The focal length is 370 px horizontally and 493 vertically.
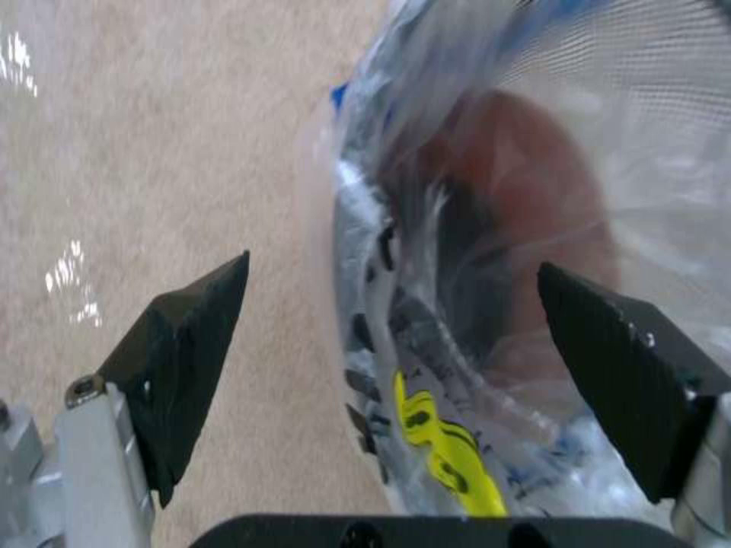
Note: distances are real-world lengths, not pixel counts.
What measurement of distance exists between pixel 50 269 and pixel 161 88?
0.570 feet

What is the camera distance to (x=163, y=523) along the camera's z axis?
362 millimetres

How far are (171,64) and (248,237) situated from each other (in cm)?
16.1

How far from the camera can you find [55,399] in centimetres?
35.5

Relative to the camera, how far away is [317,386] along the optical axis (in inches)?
15.31

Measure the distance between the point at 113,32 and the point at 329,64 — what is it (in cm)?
22.7

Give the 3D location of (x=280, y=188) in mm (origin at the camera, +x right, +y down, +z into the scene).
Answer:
(-90, -66, 397)

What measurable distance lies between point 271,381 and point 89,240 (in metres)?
0.210

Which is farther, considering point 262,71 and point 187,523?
point 262,71

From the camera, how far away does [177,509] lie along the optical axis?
1.193 feet

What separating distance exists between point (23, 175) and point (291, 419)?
0.325 m

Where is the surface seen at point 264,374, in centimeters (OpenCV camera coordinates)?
(-10.3, 8.0, 38.2)

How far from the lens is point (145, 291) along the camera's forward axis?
1.219ft

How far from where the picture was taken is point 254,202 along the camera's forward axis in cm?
39.2

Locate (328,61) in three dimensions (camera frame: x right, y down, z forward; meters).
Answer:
(-0.040, -0.175, 0.413)

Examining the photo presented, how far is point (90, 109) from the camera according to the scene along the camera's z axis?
14.94 inches

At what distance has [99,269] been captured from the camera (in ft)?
1.206

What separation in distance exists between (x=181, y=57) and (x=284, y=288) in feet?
0.706

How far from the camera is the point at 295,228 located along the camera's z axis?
15.60 inches
